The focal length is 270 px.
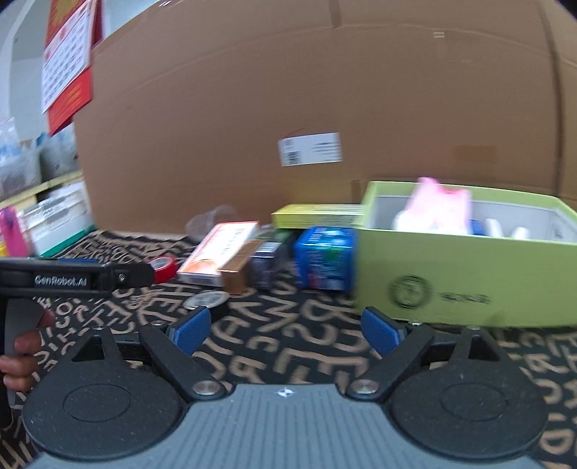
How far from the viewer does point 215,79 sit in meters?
0.331

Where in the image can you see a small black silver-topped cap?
(207,303)

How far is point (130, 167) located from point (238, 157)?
0.254 m

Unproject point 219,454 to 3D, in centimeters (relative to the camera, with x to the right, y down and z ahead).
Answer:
(-1.2, 3.7, 3.6)

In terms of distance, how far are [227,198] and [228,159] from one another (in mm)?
63

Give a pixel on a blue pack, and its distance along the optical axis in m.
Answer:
(325, 258), 0.248 m

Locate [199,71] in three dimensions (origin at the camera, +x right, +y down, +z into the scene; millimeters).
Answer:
(-133, -265, 330)

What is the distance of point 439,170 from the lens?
296 mm

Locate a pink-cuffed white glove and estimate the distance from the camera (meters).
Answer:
[440, 206], 0.262 meters

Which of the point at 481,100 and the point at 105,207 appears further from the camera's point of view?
the point at 105,207

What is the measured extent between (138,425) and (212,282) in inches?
10.16

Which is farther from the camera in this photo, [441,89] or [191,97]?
[191,97]

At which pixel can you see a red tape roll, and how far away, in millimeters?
(164, 267), 319 millimeters

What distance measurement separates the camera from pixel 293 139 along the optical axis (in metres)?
0.340

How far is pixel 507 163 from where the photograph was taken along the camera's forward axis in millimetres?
254

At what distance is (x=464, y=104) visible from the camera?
0.245 metres

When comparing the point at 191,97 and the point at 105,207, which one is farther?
the point at 105,207

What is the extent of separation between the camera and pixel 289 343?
0.707 feet

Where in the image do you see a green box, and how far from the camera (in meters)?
(469, 278), 0.165 meters

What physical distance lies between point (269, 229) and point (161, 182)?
0.227m

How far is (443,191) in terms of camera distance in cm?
26.6

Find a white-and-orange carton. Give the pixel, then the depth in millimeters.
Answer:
[220,253], 325 millimeters

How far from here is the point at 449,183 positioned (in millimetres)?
298
